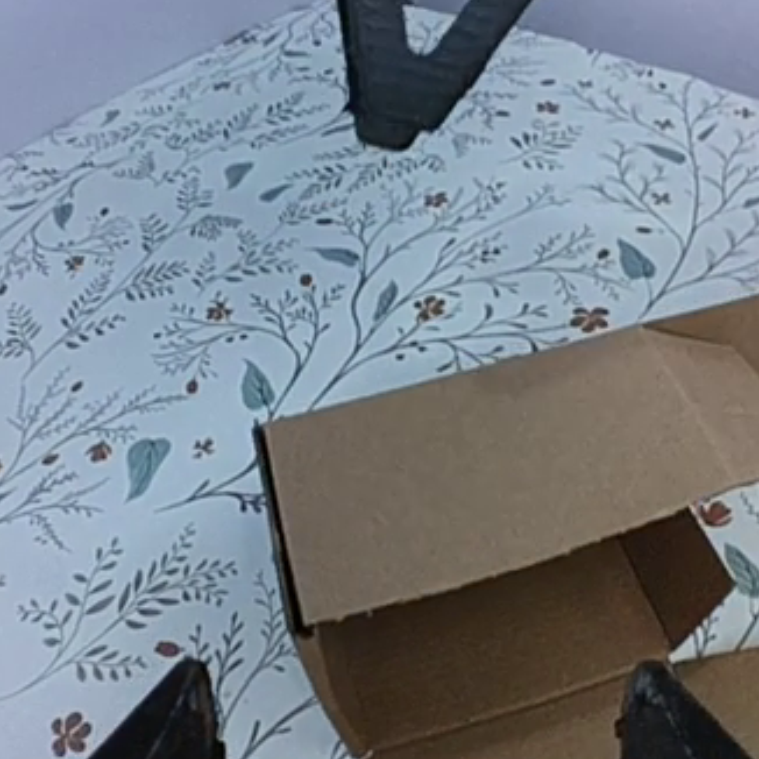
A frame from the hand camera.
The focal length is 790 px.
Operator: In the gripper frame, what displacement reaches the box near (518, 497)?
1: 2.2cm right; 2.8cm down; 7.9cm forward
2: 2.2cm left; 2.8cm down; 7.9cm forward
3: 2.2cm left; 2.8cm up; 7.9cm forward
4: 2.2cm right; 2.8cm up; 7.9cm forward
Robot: 1
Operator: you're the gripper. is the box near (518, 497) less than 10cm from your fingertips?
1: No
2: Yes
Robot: 2
